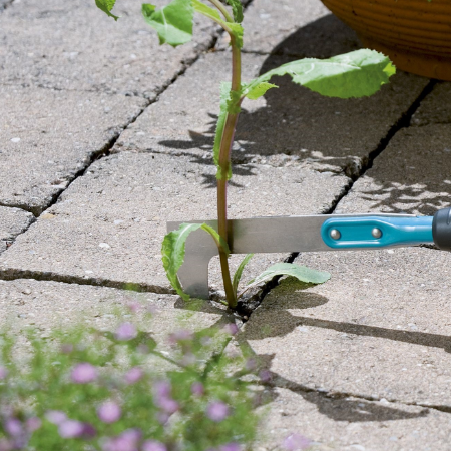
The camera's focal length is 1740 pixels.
Prompt: Find the depth of the green leaf at pixel (338, 73). Reply in plain English.
Response: As far as I can tell, the green leaf at pixel (338, 73) is 106.3 centimeters from the camera.

Prompt: 60 centimeters — is the garden weeding tool at pixel (434, 229) closer than that to the camera?
Response: no

Prompt: What is the Euclidean distance between the green leaf at pixel (338, 73) and the spot at pixel (398, 188)? Reply in plain English.
Response: The 3D distance between the green leaf at pixel (338, 73) and the spot at pixel (398, 188) comes to 30.1 centimeters.

Prompt: So how far away from us is the spot at pixel (245, 380) in this picture? Reply in plain English.
Response: The range from the camera to the spot at pixel (245, 380) is 107.8 centimeters.

Prompt: What's the depth to the spot at pixel (28, 226)? Reply in plain English.
Response: The spot at pixel (28, 226) sits 128.1 centimeters from the camera.

